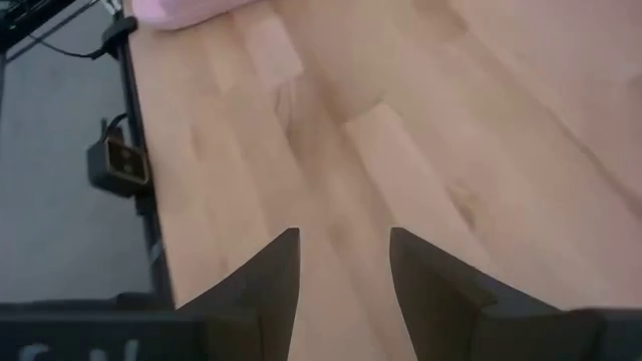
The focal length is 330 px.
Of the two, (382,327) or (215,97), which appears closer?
(382,327)

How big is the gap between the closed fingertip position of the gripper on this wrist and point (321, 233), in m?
0.152

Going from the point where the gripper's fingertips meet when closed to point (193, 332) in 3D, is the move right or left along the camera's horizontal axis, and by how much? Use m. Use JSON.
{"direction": "left", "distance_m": 0.024}

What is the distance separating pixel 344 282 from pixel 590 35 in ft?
0.856

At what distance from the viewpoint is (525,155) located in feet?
0.749

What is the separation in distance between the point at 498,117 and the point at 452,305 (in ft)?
0.724

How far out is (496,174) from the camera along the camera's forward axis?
0.231 m

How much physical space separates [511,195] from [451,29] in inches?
6.16

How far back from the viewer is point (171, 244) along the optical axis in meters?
0.306

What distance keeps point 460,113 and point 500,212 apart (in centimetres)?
8.2

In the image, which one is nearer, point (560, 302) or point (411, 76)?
point (560, 302)

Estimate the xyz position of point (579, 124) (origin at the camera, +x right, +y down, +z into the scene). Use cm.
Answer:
(18.2, -4.1, 22.3)

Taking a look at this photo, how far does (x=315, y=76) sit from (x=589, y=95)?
8.55 inches

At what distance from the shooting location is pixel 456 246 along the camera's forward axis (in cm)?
22.4

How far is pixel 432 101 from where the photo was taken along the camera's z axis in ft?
0.874

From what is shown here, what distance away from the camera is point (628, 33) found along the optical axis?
0.234 m

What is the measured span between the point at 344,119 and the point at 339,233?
10.1 cm

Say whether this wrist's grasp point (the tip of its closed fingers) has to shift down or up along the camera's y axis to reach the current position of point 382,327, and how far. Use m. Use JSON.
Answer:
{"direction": "down", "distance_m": 0.080}

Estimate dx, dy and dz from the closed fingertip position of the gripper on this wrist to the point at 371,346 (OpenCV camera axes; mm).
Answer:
(27, 92, 111)

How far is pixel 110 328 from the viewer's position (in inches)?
1.36

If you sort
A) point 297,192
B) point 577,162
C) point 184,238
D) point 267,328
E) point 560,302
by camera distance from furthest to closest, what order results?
point 184,238, point 297,192, point 577,162, point 560,302, point 267,328

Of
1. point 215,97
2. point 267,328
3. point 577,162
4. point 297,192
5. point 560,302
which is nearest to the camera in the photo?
point 267,328

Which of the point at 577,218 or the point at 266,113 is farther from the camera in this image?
the point at 266,113

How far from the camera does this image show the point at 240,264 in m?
0.275

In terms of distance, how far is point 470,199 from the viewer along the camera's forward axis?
231 mm

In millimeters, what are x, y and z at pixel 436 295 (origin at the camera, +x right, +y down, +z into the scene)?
(27, 25, 74)

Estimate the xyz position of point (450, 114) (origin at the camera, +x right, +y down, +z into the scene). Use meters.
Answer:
(0.107, -0.054, 0.257)
